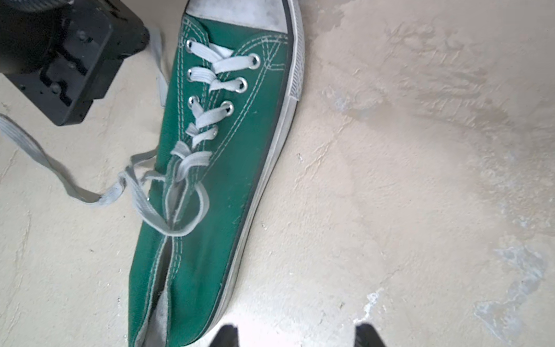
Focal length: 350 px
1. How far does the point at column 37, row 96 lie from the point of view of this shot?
19.8 centimetres
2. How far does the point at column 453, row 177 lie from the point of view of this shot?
23.3 centimetres
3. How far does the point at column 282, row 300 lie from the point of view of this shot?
26.0 centimetres
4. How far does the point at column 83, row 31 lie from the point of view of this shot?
18.2 centimetres
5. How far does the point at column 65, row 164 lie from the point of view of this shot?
30.2 centimetres
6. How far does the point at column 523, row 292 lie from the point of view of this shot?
22.4 centimetres
